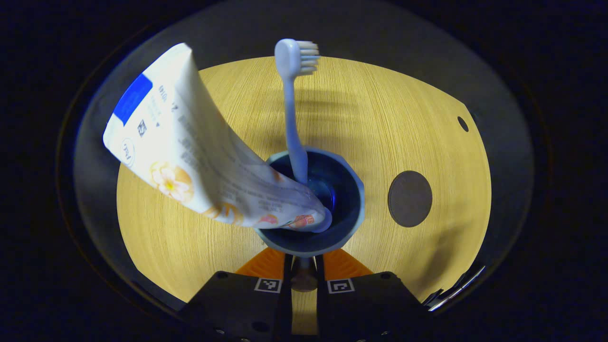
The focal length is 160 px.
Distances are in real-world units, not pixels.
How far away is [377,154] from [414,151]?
0.316 feet

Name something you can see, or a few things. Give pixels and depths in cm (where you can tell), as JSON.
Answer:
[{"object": "pale blue toothbrush", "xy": [290, 109]}, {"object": "light wooden desktop", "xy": [380, 118], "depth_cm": 26.3}, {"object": "dark round coaster", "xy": [410, 198], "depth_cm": 22.4}, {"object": "white toothpaste tube", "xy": [190, 152]}, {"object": "blue-grey cup", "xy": [354, 209]}]

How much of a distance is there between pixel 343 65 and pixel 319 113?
205 mm

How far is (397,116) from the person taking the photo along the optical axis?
266 millimetres

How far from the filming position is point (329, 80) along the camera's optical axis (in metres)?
0.281

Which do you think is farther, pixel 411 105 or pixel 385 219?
pixel 411 105

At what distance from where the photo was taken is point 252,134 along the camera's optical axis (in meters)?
0.250

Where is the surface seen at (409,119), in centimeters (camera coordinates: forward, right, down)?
(26.5, 24.3, -14.1)

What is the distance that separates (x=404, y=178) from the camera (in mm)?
233

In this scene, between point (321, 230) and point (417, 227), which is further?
point (417, 227)

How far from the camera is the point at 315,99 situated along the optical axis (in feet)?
0.882

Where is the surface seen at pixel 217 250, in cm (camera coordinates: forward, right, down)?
(20.0, -14.9, 15.1)

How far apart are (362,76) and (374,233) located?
15.53 inches

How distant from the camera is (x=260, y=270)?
74mm

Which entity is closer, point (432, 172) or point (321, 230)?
point (321, 230)

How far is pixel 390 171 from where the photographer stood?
23.8 centimetres

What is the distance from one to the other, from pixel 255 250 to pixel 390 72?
0.579 m

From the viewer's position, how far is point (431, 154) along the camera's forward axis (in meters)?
0.249
